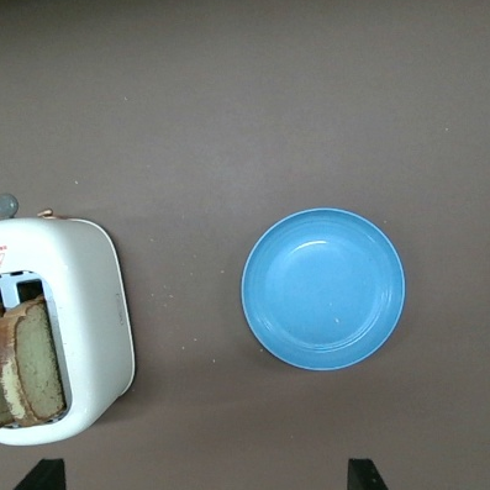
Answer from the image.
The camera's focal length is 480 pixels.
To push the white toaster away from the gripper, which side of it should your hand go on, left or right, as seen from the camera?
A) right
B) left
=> A)
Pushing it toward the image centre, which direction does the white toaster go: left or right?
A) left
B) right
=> B)
